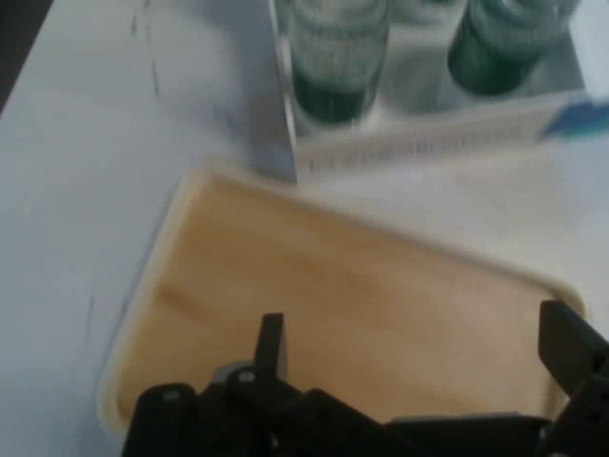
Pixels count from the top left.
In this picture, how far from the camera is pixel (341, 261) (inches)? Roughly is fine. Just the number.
17
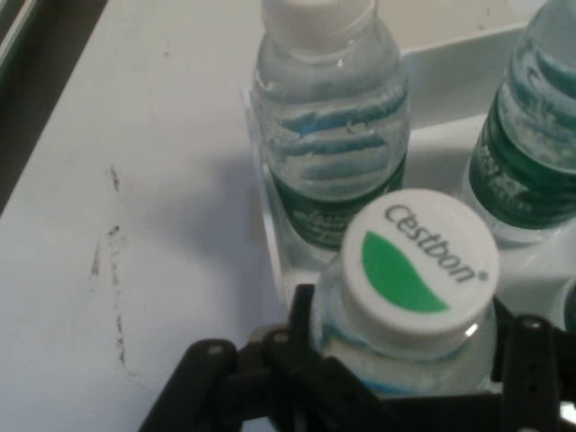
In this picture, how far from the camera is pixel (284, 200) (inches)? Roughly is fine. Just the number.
10
